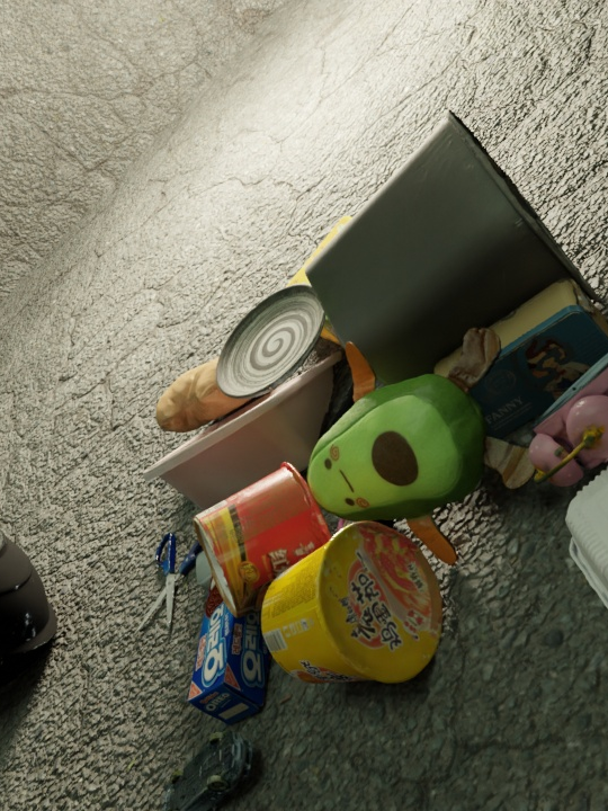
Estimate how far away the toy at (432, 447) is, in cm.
95.6
